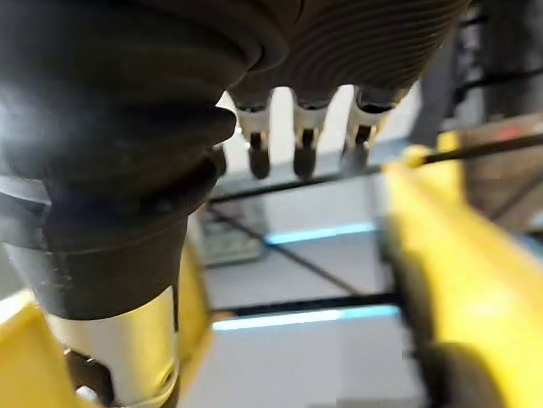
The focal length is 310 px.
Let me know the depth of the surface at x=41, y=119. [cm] Roughly 4.4 centimeters.
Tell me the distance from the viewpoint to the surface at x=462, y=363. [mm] Roughly 300 millimeters.
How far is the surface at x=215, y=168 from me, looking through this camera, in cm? Roughly 6.8 centimeters.
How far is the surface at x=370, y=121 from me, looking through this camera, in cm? Roughly 13.1 centimeters.
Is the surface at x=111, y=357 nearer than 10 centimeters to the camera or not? Yes.
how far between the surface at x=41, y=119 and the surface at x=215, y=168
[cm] Roughly 3.2 centimeters.
